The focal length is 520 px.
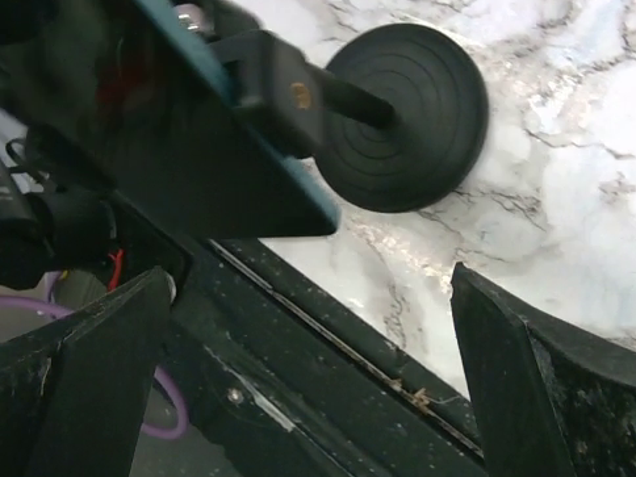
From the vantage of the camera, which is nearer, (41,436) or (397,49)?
(41,436)

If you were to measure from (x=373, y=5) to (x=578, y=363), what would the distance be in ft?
0.945

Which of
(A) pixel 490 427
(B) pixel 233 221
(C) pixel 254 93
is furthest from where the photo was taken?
(B) pixel 233 221

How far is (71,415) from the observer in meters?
0.097

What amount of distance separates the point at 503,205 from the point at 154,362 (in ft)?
0.692

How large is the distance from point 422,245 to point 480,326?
0.625ft

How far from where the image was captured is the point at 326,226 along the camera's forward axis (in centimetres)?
19.9

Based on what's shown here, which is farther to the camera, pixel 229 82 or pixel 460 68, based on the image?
pixel 460 68

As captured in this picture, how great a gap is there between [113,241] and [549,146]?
1.098 feet

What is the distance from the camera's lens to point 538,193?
275 millimetres

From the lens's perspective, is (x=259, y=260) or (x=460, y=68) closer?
(x=460, y=68)

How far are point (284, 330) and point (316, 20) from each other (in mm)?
211

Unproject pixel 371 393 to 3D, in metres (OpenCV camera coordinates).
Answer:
(0.034, 0.098, 0.331)

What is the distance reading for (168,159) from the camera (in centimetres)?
16.7

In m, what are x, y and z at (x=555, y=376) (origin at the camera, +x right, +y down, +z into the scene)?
(0.037, 0.022, 0.081)

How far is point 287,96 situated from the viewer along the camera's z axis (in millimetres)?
145

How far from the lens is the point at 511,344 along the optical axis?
100 millimetres

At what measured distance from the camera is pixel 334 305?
344mm

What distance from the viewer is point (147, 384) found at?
0.135m

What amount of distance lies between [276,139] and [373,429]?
23.8 cm

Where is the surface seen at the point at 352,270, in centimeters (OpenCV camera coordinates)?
(2.2, 2.0, 33.2)

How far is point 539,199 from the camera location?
275 mm

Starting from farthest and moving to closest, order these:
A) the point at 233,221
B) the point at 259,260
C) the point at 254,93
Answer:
the point at 259,260 > the point at 233,221 > the point at 254,93
